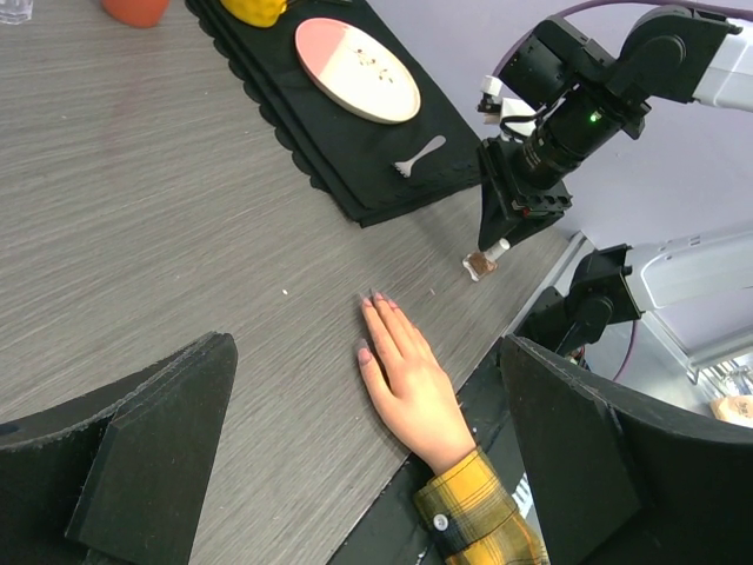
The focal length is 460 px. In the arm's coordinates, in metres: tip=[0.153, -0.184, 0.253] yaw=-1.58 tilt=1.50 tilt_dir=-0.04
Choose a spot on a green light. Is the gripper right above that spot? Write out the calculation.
Green light: pixel (593, 117)
Where the gripper would land: (200, 487)
Offset right in the image ≈ 0.227 m
Offset up in the image ≈ 0.286 m
Image right, in the arm's axes = (cos(yaw), sin(yaw)) = (cos(-1.58), sin(-1.58)) = (-0.009, -1.000)
Image up, in the arm's axes = (-sin(yaw), cos(yaw)) = (1.000, -0.009)
Move = offset right * image right + offset up * image up = 0.227 * (-0.009, -1.000) + 0.286 * (1.000, -0.009) = (0.284, -0.230) m
Target = tip + move = (0.153, -0.184) + (0.284, -0.230) = (0.437, -0.414) m
Distance to move = sqrt(0.284^2 + (-0.230)^2) = 0.365 m
Lined up (within 0.02 m)? 0.365 >= 0.02, so no
